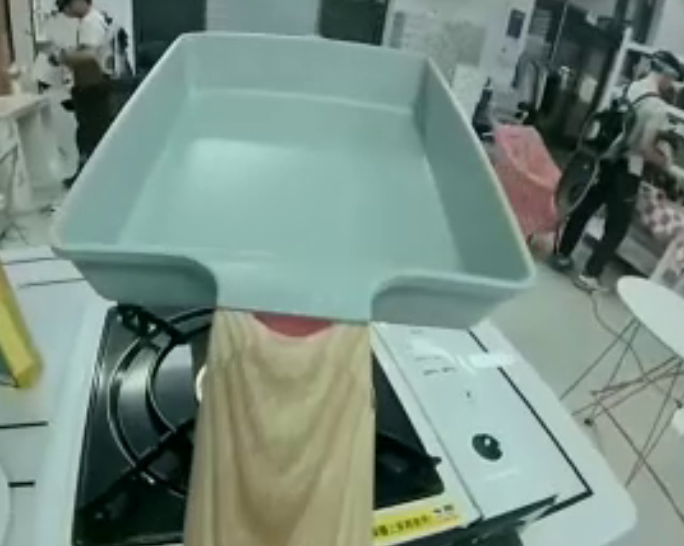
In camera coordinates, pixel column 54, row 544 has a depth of 13.1 cm.
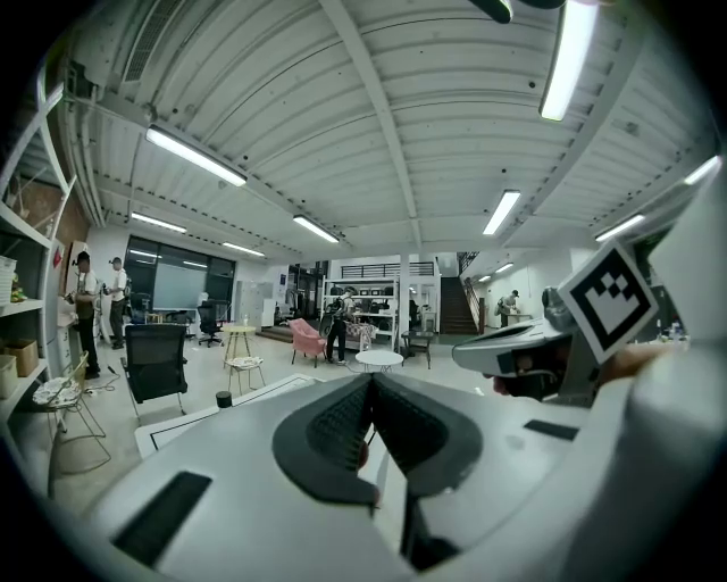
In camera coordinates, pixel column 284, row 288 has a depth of 525.0 cm.
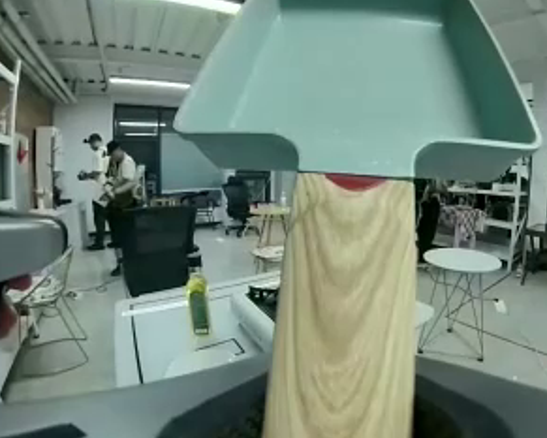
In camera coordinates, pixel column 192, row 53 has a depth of 385.7 cm.
